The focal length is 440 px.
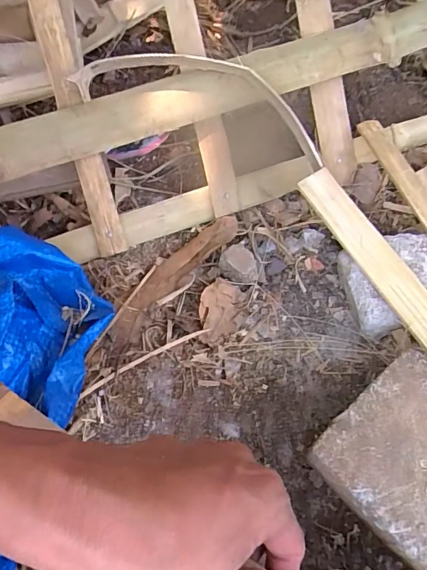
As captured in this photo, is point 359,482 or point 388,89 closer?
point 359,482

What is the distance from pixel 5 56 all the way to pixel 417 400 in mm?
455

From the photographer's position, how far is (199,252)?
397mm

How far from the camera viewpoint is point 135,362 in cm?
36.1

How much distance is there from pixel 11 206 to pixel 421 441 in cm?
40.8

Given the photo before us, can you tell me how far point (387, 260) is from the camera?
34.1 cm

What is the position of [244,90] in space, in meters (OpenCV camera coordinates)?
(0.027, -0.168, 0.377)

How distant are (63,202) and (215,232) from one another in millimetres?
155

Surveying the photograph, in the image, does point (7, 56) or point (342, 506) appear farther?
point (7, 56)

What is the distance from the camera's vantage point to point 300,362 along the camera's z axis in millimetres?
362

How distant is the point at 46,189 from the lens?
42.4cm

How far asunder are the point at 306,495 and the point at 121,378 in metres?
0.165

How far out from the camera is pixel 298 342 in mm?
371

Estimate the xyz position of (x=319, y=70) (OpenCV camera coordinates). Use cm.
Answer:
(9.3, -19.0, 38.5)

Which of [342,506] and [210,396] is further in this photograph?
[210,396]

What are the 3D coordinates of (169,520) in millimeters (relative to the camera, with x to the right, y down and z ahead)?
(-17, 91, 169)

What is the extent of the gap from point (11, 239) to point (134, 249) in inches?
4.30

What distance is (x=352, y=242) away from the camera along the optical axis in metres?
0.348

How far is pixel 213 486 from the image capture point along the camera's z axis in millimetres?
185

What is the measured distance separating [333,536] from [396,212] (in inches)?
10.94

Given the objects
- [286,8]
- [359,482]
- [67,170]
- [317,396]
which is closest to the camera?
[359,482]

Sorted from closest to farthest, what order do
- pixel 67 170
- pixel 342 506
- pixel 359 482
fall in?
pixel 359 482 → pixel 342 506 → pixel 67 170

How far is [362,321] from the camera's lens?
34.5 centimetres
